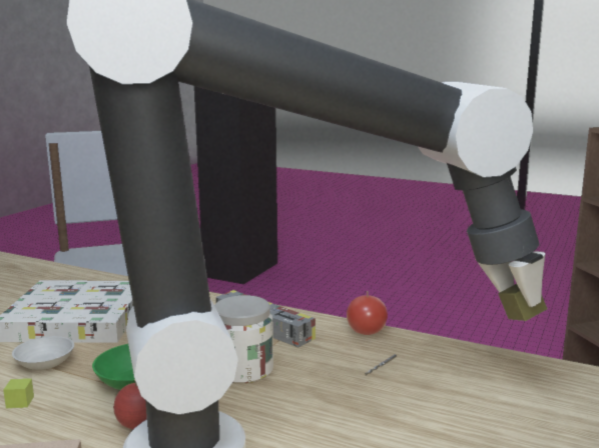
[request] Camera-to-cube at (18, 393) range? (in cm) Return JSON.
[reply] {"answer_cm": 90.2}
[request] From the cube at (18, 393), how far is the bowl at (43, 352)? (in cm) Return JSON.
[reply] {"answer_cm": 15.0}
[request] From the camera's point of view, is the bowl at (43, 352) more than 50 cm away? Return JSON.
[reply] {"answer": true}
